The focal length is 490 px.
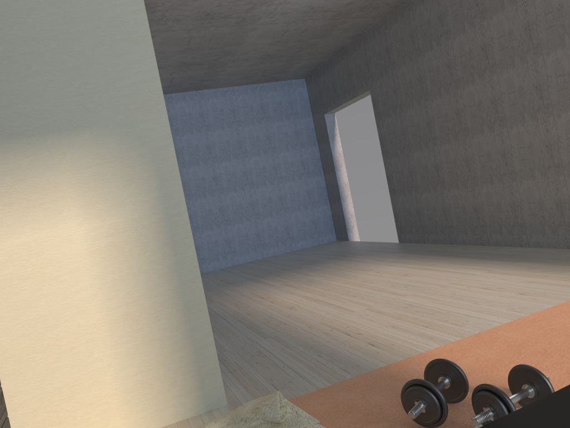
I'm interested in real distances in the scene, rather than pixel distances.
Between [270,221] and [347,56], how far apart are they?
2788 mm

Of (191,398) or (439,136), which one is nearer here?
(191,398)

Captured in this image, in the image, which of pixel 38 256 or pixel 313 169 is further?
pixel 313 169

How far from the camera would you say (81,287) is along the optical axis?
212 cm

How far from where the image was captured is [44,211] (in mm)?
2084

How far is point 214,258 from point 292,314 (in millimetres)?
3972

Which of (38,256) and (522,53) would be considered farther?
(522,53)

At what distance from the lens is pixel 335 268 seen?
5511mm

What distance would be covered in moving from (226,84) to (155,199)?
18.8ft

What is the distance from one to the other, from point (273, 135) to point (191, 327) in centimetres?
603

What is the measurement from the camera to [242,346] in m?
3.23

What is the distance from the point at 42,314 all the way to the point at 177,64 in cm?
467

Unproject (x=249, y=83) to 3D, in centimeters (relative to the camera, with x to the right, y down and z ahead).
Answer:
(-56, -207, 782)

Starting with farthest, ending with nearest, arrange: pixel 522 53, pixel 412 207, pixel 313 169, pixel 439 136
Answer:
pixel 313 169 > pixel 412 207 > pixel 439 136 > pixel 522 53

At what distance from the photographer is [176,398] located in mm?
2243

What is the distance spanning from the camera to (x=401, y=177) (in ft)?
20.5

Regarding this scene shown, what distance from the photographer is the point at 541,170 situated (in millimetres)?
4259

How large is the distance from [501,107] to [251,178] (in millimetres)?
4211

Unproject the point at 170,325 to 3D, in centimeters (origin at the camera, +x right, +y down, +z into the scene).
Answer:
(-52, 51, 224)

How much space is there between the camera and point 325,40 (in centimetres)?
635

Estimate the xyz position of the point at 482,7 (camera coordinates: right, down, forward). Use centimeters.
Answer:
(181, -188, 450)

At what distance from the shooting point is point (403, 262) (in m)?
5.06

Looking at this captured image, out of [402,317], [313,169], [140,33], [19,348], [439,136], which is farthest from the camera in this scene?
[313,169]
